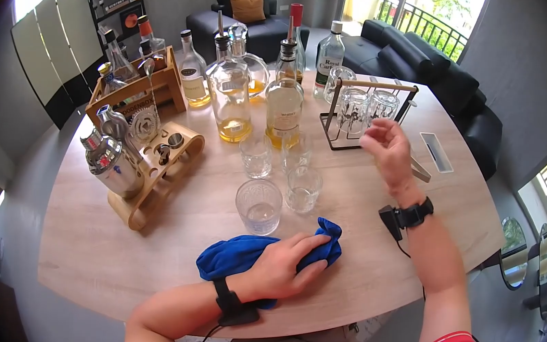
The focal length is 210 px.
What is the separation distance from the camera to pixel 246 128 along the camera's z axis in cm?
51.8

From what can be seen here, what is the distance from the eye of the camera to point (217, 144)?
0.522 metres

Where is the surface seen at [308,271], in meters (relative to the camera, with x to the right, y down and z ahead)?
(0.054, 0.159, 0.300)

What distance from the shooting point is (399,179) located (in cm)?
30.0

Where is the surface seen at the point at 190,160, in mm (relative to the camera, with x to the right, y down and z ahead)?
(-203, -26, 485)

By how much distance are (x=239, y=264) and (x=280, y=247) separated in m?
0.082

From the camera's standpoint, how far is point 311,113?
58.9 cm

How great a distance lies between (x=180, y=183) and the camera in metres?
0.454

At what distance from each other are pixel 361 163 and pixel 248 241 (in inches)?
13.15

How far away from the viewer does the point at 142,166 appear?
15.90 inches

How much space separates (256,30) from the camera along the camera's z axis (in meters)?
1.637

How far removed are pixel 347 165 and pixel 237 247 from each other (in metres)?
0.323

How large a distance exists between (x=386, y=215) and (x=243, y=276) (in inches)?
10.70

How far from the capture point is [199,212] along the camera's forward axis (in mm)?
427

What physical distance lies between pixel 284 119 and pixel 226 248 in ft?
0.916

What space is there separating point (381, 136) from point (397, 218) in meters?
0.164

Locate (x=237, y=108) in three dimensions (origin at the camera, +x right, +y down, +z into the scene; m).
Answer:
(-0.097, -0.164, 0.528)

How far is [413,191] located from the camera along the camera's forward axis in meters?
0.293
